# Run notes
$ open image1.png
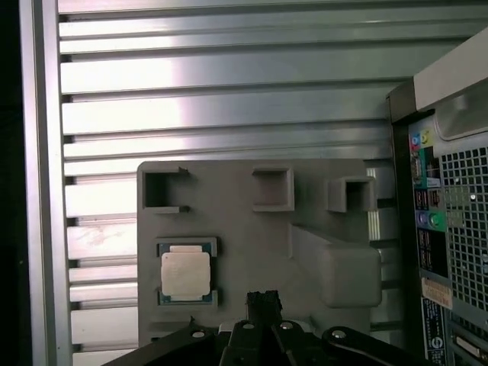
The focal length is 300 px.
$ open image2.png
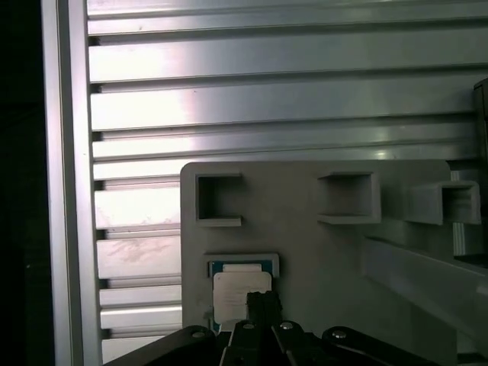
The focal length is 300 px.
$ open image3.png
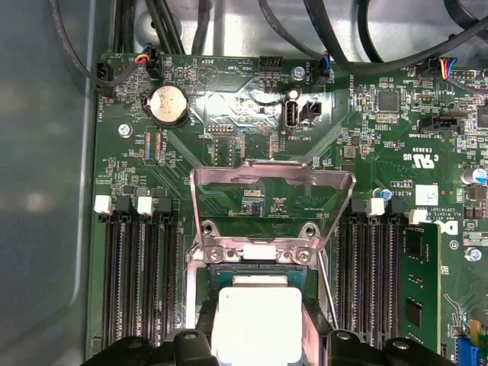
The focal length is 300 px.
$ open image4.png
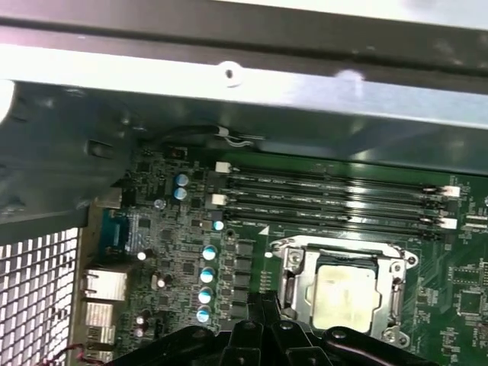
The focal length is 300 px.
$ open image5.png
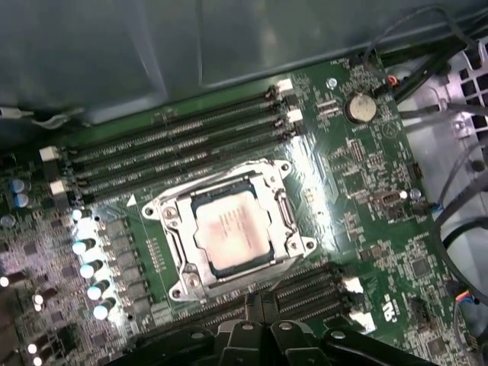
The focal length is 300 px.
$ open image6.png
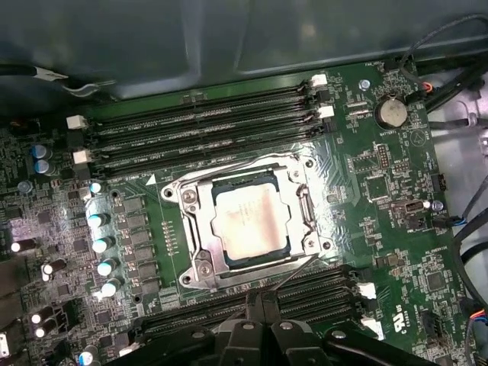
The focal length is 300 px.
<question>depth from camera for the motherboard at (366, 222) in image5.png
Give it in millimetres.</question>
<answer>214 mm</answer>
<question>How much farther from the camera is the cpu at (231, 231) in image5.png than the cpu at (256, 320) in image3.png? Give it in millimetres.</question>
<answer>46 mm</answer>
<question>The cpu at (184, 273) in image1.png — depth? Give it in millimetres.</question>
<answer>267 mm</answer>
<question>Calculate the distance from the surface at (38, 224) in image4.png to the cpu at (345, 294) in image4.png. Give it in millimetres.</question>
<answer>180 mm</answer>
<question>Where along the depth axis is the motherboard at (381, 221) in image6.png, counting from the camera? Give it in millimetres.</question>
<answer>210 mm</answer>
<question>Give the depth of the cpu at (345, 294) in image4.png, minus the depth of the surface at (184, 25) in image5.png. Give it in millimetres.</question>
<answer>78 mm</answer>
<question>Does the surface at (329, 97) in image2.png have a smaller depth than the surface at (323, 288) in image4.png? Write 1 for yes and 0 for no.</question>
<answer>0</answer>
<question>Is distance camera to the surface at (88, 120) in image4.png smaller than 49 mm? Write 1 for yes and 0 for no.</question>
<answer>0</answer>
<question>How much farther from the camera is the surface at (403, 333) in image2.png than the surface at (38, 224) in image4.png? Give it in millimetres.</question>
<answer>107 mm</answer>
